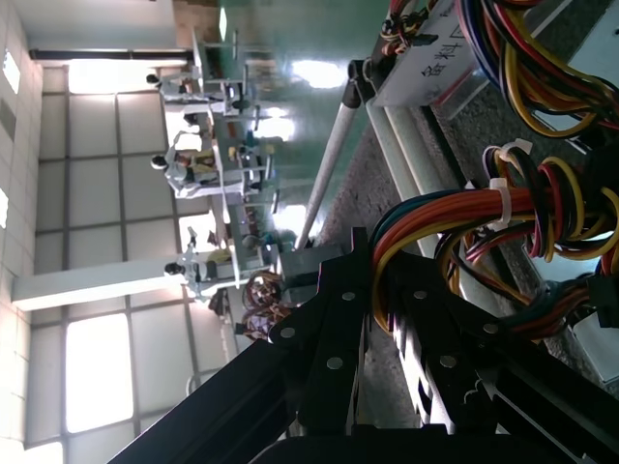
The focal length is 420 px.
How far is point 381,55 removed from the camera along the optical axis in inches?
22.11

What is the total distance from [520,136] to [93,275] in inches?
311.12

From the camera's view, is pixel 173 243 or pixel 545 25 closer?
pixel 545 25

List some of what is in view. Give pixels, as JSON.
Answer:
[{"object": "power supply", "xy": [552, 193]}]

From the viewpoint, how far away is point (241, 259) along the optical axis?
6474 millimetres

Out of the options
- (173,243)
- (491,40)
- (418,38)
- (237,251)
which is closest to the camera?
(491,40)

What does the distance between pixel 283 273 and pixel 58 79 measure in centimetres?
1017.8

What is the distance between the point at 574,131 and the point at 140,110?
386.81 inches

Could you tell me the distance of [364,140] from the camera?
2.752 ft

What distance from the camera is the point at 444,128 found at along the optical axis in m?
0.572

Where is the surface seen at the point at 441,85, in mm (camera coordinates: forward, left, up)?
(511, -164, 182)

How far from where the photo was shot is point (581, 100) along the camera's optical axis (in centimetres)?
17.2

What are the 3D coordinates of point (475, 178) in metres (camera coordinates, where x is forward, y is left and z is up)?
(0.527, -0.214, 0.069)

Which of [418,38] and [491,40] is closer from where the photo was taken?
[491,40]

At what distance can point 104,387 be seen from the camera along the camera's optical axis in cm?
724.7

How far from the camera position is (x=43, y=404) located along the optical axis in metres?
7.041

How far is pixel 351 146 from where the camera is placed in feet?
2.991

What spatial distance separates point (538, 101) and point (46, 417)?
336.88 inches
